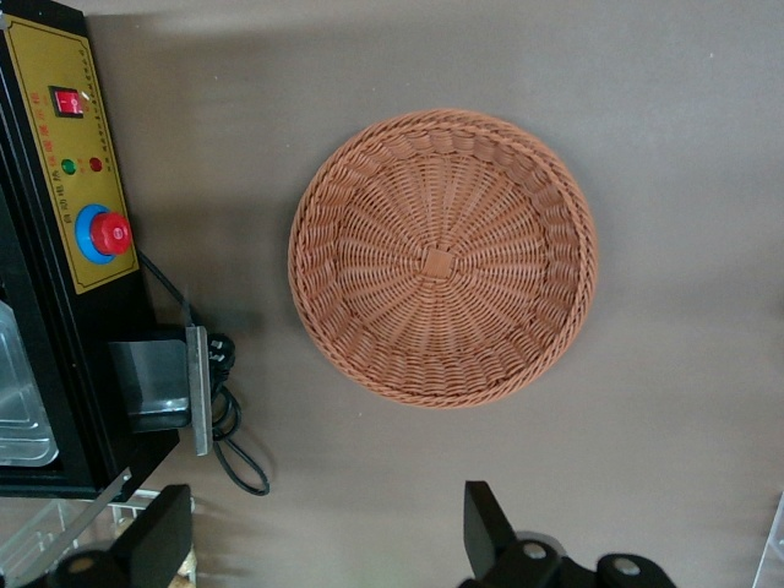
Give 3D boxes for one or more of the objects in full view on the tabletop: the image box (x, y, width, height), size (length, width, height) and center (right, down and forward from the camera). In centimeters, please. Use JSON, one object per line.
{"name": "round wicker basket", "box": [289, 109, 308, 299], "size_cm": [28.4, 28.3, 5.8], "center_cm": [4.7, -2.9, 47.8]}

